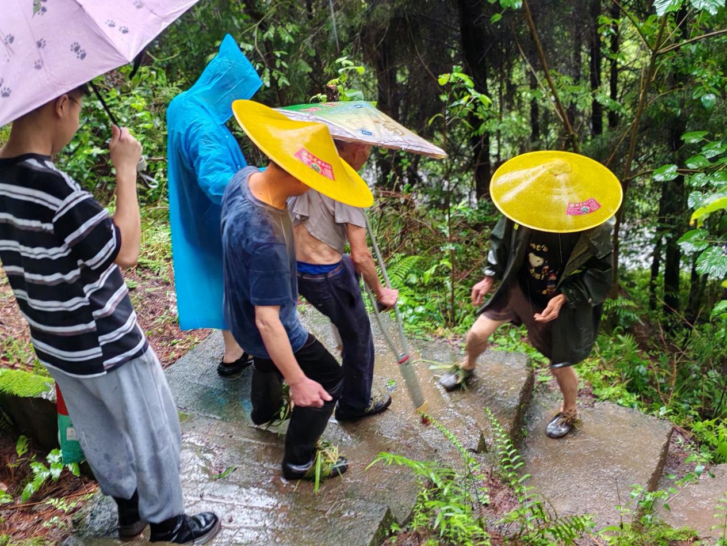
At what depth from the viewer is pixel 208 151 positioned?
3.08m

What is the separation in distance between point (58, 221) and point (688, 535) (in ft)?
11.1

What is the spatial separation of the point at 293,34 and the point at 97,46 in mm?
5759

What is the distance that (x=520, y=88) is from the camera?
8125 millimetres

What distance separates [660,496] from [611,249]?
150 centimetres

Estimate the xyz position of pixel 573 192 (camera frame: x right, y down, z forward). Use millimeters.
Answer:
(1100, -420, 2926)

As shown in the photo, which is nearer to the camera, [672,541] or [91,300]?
[91,300]

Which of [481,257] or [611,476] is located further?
[481,257]

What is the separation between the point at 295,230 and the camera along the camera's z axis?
9.54ft

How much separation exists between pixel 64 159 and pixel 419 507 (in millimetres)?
6153

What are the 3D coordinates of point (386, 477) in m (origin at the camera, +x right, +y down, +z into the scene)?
(0.12, 1.07, 2.93)

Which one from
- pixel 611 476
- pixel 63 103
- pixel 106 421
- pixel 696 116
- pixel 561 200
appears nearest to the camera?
pixel 63 103

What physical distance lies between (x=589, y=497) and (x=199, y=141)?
3095 mm

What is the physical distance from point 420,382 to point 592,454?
1221 mm

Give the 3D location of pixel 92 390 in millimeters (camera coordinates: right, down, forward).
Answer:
(-979, 423, 2021)

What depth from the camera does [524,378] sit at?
157 inches

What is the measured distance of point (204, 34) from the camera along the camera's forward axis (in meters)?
7.12

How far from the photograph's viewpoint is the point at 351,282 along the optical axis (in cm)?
302

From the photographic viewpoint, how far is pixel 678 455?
407 centimetres

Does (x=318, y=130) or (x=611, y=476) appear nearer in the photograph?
(x=318, y=130)

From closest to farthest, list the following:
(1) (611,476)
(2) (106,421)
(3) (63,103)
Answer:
(3) (63,103), (2) (106,421), (1) (611,476)

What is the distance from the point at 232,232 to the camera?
2273mm

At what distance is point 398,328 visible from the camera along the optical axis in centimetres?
326
